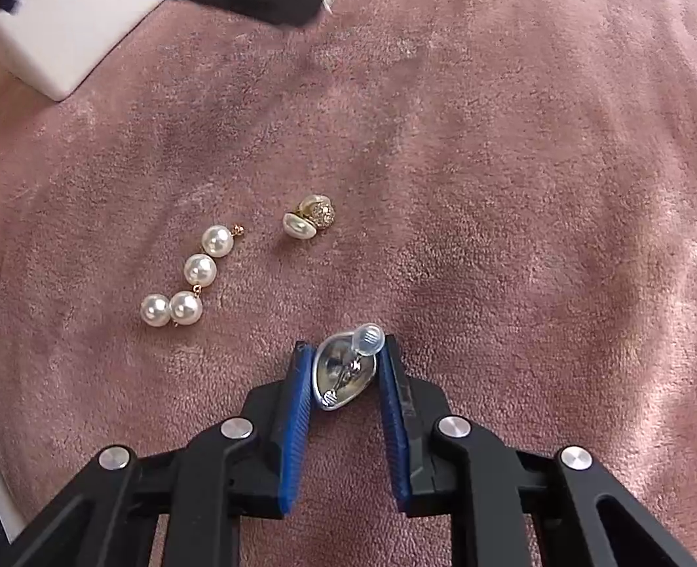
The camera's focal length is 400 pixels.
Given the surface at (x=350, y=339) and the surface at (x=536, y=25), return the one closer to the camera. Use a full sentence.
Between the surface at (x=350, y=339) and the surface at (x=536, y=25), the one more in the foreground is the surface at (x=350, y=339).

Compared with the surface at (x=190, y=467), is the surface at (x=242, y=341) farther from the camera? (Y/N)
Y

Compute the norm of the vector from the surface at (x=190, y=467) to the surface at (x=94, y=394). Give it in cm. Use a full sentence.
Measured point to point, the surface at (x=190, y=467) and the surface at (x=94, y=394) are 9.3 centimetres apart.

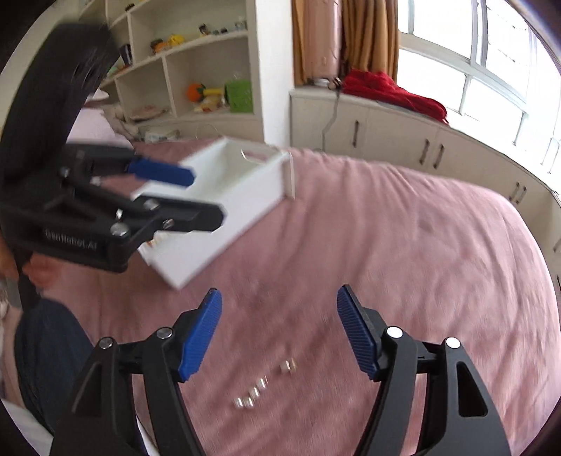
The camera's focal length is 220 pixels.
Given the surface at (x=320, y=322) and the surface at (x=413, y=257), return the one closer to the camera. Use a full sentence.
Between the surface at (x=320, y=322) and the surface at (x=413, y=257), the one more in the foreground is the surface at (x=320, y=322).

Compared with the surface at (x=238, y=332), is the surface at (x=388, y=137) farther from the camera? (Y/N)
Y

Compute the norm of the vector from the surface at (x=448, y=272) to the surface at (x=413, y=257). Give it in cm. Use a full sentence.
Measured point to point, the surface at (x=448, y=272) and the surface at (x=413, y=257) are 7.3 centimetres apart.

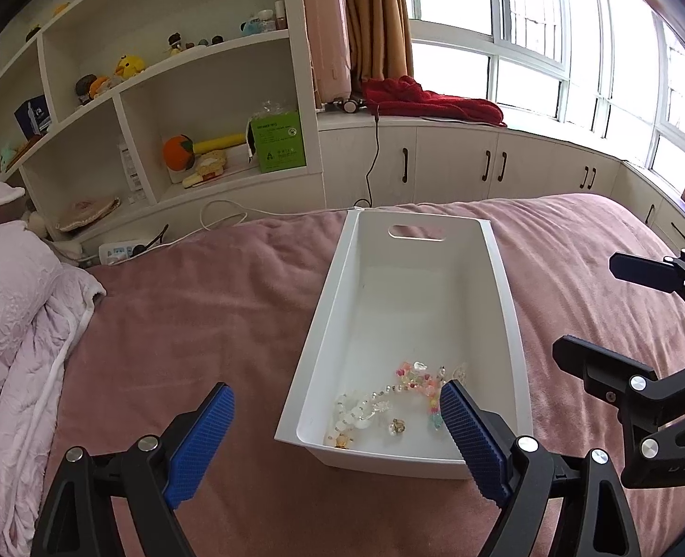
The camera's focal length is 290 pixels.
Given the surface at (x=548, y=354) and the surface at (x=324, y=224), return the one closer to the camera. Use a full sentence.
Between the surface at (x=548, y=354) and the surface at (x=324, y=224), the one more in the foreground is the surface at (x=548, y=354).

Compared with the surface at (x=487, y=194), is the surface at (x=538, y=201) farther from the camera? (Y/N)
N

Compute the norm of the vector from the surface at (x=538, y=201) to the surface at (x=487, y=194). Give it in cm. Use a full sentence.
Measured point to point, the surface at (x=538, y=201) and the surface at (x=487, y=194) are 55.0 centimetres apart.

